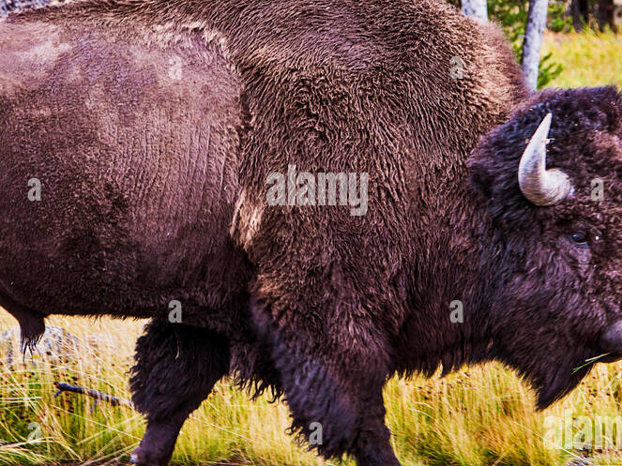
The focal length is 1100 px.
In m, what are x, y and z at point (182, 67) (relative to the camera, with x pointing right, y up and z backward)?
(-0.56, 0.72, -4.76)

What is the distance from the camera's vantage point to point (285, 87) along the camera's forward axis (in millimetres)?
4763

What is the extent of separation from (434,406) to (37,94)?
284cm

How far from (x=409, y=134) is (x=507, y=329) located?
970mm

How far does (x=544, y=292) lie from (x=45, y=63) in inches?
92.9

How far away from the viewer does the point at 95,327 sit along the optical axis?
695 cm

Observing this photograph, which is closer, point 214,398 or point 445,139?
point 445,139

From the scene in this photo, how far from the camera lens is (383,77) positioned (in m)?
4.83

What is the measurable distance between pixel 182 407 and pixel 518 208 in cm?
183

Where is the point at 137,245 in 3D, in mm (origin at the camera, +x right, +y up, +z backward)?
(-735, -52, -4645)

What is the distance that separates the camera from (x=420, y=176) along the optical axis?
4.77 m

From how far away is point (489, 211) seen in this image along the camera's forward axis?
15.7 ft

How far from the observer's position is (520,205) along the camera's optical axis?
15.5 feet

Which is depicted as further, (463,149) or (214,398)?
(214,398)

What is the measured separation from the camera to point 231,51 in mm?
4839

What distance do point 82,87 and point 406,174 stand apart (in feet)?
4.70

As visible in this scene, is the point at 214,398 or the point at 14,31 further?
the point at 214,398

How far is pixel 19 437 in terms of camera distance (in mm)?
5953

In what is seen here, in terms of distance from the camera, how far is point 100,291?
4688 millimetres

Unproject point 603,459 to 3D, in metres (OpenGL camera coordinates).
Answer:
(1.54, -1.19, -5.75)

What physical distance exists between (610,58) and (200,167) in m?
14.8
